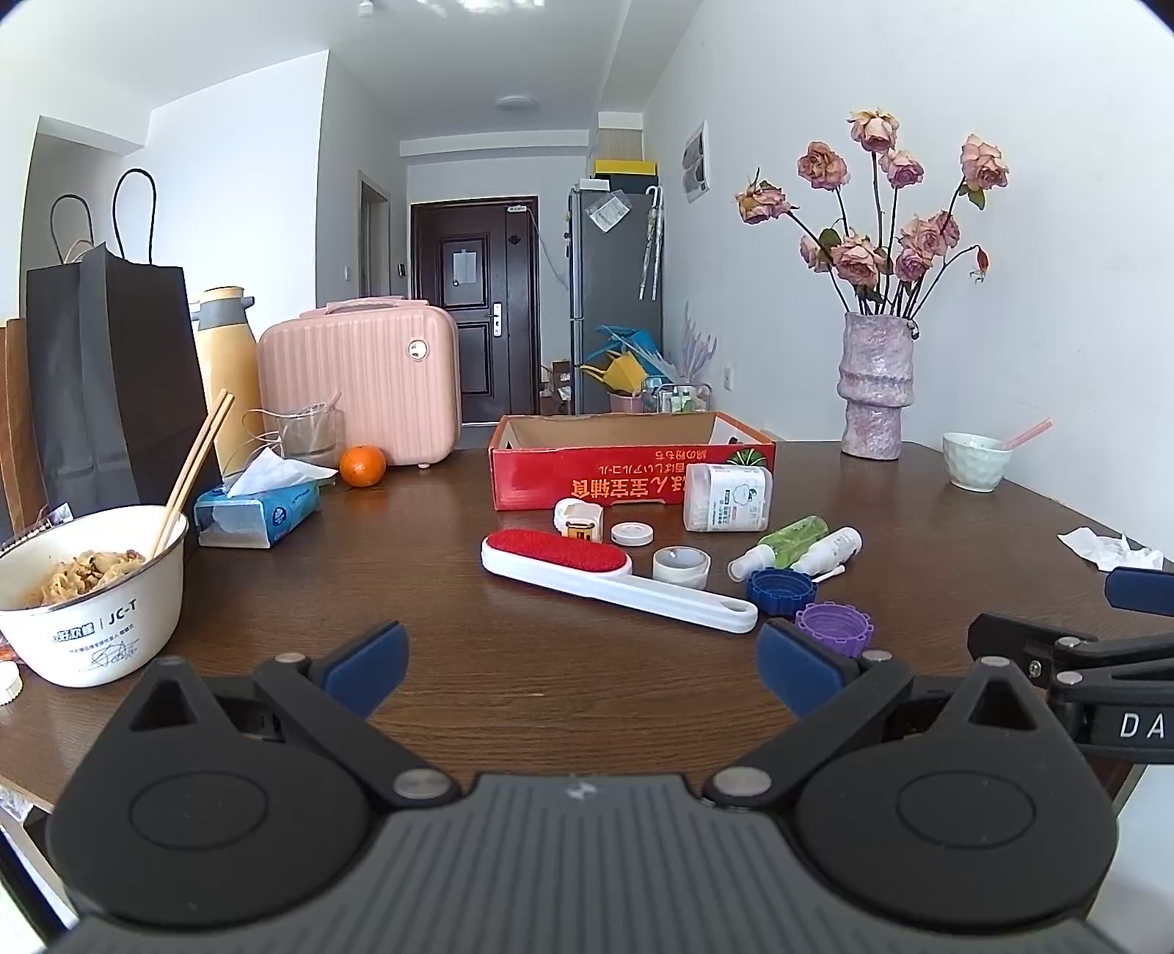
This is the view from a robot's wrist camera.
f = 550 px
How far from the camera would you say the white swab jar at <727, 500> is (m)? Estimated at 0.522 m.
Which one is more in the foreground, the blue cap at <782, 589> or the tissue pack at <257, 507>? The blue cap sits closer.
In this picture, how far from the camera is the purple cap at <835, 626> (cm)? It's 33.1 cm away.
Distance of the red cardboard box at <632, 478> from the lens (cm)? I'd say 60.7 cm.
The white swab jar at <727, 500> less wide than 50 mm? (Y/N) N
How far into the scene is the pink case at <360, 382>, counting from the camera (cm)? Looks like 72.6 cm.
